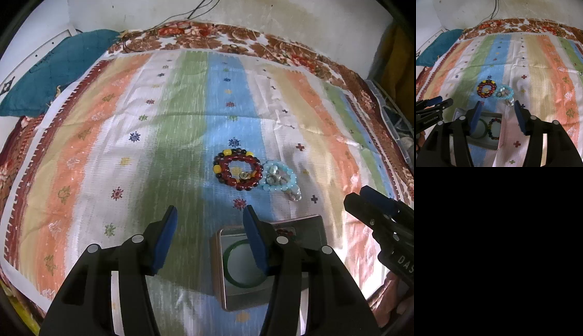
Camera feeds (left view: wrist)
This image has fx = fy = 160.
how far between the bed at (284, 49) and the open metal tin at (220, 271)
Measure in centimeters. The distance is about 92.6 centimeters.
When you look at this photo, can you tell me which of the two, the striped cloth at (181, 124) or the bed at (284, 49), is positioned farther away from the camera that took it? The bed lies farther out.
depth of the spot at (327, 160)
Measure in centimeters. I'd estimate 29.4 centimeters.
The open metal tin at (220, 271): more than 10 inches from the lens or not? No.
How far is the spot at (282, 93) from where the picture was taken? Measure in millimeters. Maybe 402 millimeters.
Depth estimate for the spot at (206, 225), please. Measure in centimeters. Its depth is about 21.4 centimeters.
